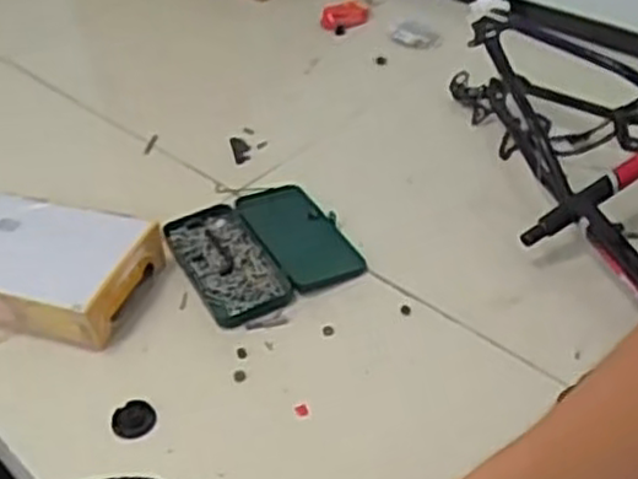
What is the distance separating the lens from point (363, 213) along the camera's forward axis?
1549 millimetres

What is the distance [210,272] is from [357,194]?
37.3 centimetres

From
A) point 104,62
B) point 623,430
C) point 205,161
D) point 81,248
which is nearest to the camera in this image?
point 623,430

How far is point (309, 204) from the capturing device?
1423 millimetres

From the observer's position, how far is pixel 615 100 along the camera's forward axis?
1.439m

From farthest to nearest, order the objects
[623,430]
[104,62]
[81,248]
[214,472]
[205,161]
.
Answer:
[104,62], [205,161], [81,248], [214,472], [623,430]

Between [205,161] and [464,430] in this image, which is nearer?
[464,430]

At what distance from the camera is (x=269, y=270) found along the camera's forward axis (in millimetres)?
1291

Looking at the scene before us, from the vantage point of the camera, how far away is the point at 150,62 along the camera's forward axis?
1.791 metres

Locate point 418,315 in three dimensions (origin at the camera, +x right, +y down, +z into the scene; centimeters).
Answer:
(13.9, 10.5, 120.9)

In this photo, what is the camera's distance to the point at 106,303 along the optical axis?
118.0cm

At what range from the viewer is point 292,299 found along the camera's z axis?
1250 millimetres

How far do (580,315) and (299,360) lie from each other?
435 millimetres

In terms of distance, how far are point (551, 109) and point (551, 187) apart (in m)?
0.257

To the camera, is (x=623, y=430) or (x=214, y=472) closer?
(x=623, y=430)

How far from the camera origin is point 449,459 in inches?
42.21

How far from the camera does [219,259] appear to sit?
1.316 metres

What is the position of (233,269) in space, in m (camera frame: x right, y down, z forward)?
(-0.128, 0.045, 1.297)

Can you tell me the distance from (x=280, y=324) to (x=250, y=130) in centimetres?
49.2

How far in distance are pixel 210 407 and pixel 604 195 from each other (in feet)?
2.088

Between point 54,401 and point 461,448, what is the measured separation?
519mm

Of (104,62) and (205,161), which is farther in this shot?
(104,62)

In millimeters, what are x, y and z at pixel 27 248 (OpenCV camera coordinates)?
(-445, 14, 1320)
